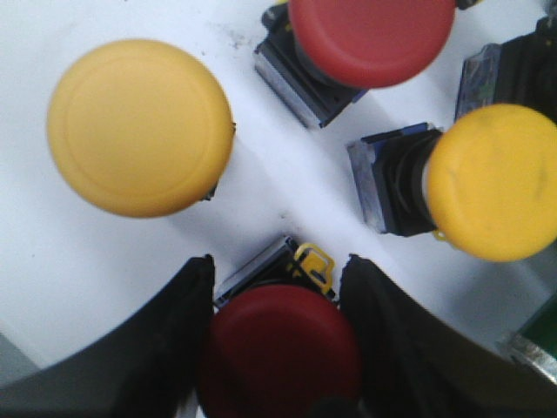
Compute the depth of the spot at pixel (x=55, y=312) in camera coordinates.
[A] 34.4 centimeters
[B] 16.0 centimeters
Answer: [B] 16.0 centimeters
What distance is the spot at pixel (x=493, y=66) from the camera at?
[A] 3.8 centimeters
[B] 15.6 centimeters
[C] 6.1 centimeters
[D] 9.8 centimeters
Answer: [B] 15.6 centimeters
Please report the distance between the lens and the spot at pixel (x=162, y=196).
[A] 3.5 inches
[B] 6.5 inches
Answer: [A] 3.5 inches
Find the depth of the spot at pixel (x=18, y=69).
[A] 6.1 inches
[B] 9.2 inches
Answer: [A] 6.1 inches
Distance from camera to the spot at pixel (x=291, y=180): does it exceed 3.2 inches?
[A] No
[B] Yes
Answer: [B] Yes
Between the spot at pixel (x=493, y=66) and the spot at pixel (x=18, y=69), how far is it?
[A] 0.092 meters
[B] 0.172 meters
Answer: [B] 0.172 meters
